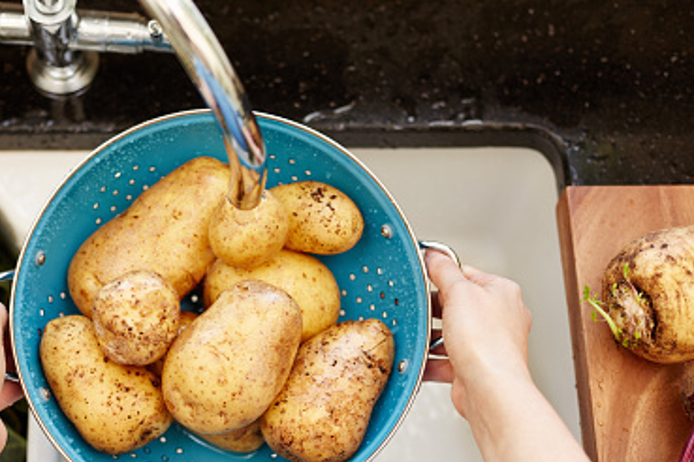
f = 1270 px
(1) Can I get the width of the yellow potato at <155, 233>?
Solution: 6.8 centimeters
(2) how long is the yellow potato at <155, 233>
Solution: 12.8 centimeters
